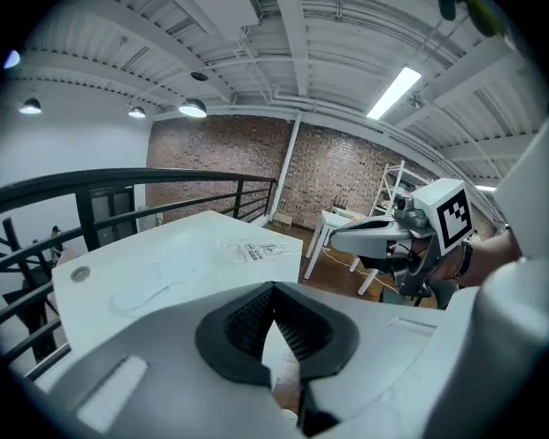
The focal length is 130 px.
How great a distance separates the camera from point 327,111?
6.666 feet

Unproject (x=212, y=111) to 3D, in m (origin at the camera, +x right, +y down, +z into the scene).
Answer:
(-1.630, -2.895, 2.786)

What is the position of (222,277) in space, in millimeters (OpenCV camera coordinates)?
(-144, 163, 344)

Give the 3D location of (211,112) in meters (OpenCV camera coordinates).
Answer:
(-1.685, -2.862, 2.808)

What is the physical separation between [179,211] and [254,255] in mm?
4572

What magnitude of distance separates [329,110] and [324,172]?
1224 millimetres

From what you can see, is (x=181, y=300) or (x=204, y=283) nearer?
(x=181, y=300)

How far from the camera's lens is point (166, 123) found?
126.69 inches

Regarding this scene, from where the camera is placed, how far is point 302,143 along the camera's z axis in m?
2.599

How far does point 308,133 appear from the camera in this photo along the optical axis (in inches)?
98.88

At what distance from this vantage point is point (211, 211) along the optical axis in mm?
770

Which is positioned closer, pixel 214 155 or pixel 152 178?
pixel 152 178

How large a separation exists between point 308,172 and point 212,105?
3.119 metres

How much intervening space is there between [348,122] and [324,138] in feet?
2.088

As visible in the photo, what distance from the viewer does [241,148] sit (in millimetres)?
2938

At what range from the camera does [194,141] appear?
10.355 ft

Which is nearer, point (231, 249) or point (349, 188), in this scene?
point (231, 249)

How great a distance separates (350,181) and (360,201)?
481mm

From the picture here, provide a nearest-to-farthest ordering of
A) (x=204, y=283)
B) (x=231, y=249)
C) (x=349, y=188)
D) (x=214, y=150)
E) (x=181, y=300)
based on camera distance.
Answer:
(x=181, y=300) < (x=204, y=283) < (x=231, y=249) < (x=349, y=188) < (x=214, y=150)

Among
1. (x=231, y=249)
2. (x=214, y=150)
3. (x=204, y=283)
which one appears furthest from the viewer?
(x=214, y=150)

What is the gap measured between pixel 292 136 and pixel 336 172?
3.825 ft

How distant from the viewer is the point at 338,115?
200.4 cm

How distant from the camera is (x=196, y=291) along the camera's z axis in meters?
0.273
